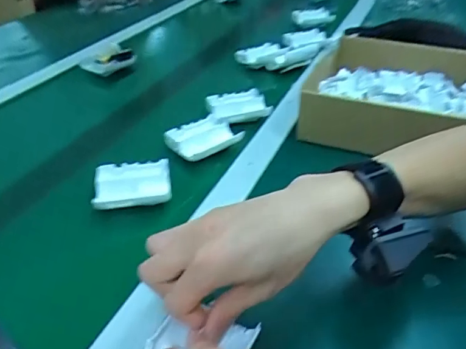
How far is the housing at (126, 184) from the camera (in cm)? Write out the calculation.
Edges: (93, 187), (170, 180)
Physical size ≈ 8.7 cm
Size in pixels = √((170 - 93)² + (187 - 180)²) = 77 px
Focal length ≈ 450 px
Depth = focal length · physical size / size in pixels = 450 · 8.7 / 77 = 50.8 cm
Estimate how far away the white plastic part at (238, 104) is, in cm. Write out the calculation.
Edges: (213, 116), (271, 106)
Physical size ≈ 8.9 cm
Size in pixels = √((271 - 213)² + (116 - 106)²) = 59 px
Depth = focal length · physical size / size in pixels = 450 · 8.9 / 59 = 67.9 cm
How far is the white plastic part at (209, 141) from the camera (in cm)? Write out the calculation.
Edges: (179, 156), (245, 131)
Physical size ≈ 9.3 cm
Size in pixels = √((245 - 179)² + (156 - 131)²) = 71 px
Depth = focal length · physical size / size in pixels = 450 · 9.3 / 71 = 58.9 cm
